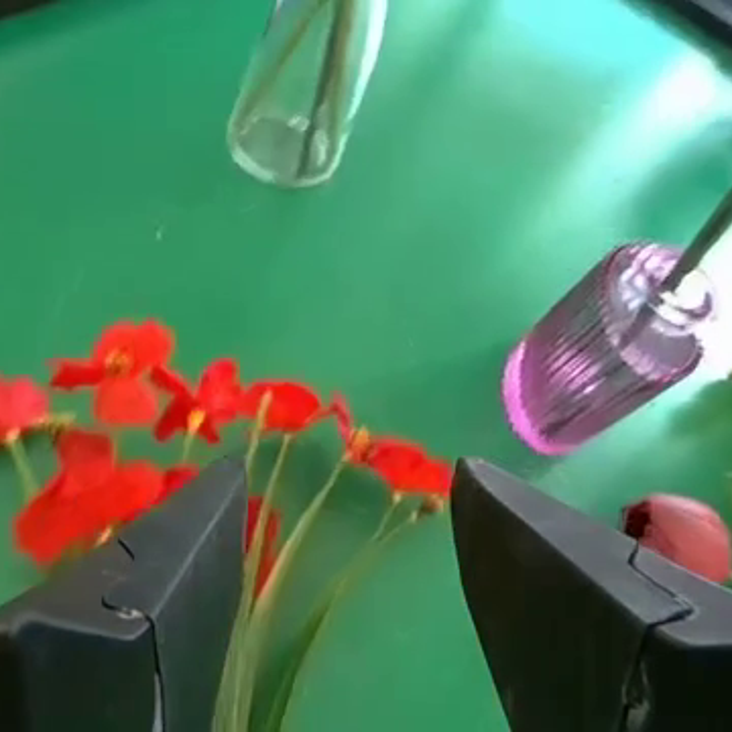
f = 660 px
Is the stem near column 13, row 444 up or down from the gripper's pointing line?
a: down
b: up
a
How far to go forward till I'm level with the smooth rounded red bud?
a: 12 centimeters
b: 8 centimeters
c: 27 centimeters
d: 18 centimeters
a
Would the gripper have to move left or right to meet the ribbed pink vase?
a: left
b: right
b
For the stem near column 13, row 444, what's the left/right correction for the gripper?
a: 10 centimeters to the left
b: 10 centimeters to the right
a
